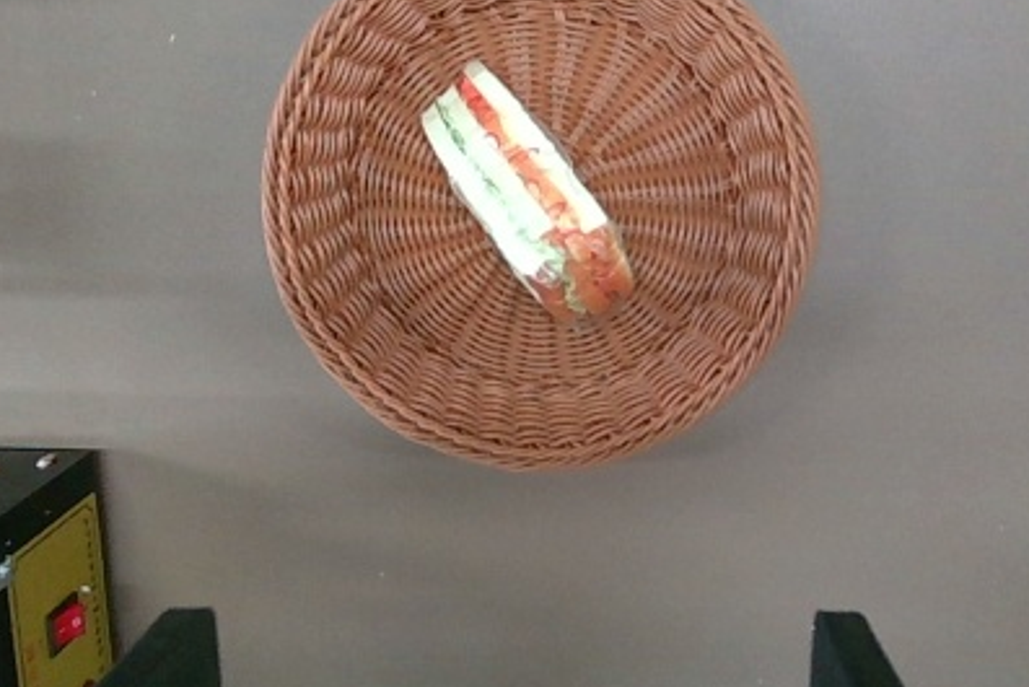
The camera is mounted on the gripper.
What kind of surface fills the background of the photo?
A plain grey surface.
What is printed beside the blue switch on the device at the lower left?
The switch is red, not blue.
Check the length of the sandwich at x=527, y=190. Tell me briefly.
About 0.143 metres, I think.
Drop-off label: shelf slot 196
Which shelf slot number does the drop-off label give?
The label gives shelf slot 196.
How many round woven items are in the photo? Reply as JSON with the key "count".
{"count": 1}
